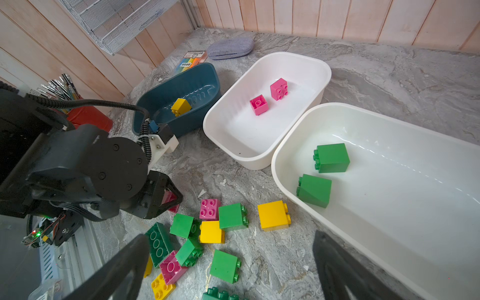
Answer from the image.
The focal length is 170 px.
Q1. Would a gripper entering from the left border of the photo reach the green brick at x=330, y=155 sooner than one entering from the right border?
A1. no

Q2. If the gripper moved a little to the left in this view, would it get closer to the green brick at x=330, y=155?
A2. no

